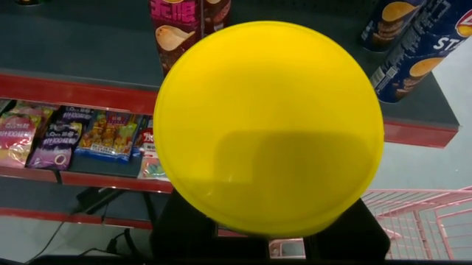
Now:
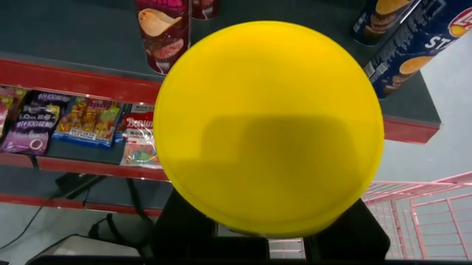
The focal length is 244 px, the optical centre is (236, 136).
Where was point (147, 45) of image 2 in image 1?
[164, 59]
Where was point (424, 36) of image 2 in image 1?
[431, 38]
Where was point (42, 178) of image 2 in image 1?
[64, 194]
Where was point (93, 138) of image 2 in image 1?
[112, 153]
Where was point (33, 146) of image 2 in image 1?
[57, 161]
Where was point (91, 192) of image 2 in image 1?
[109, 207]
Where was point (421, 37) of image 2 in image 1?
[429, 38]
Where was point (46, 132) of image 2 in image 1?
[69, 148]
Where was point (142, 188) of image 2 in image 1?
[158, 203]
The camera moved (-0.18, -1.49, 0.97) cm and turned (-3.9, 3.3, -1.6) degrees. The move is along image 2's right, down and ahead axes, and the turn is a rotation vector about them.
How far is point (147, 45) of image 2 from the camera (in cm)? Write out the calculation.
In image 1: (164, 59)
Lens distortion: small
With the camera's turn undone = (164, 59) rotated by (3.9, -3.3, 1.6) degrees = (149, 36)
Parallax in y = 36 - 45 = -9 px, too small to triangulate
Depth ≈ 32.6 cm
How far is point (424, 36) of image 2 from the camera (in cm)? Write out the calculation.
In image 1: (431, 38)
Lens distortion: small
With the camera's turn undone = (431, 38) rotated by (3.9, -3.3, 1.6) degrees = (417, 28)
Parallax in y = 28 - 36 = -8 px, too small to triangulate
Depth ≈ 33.0 cm
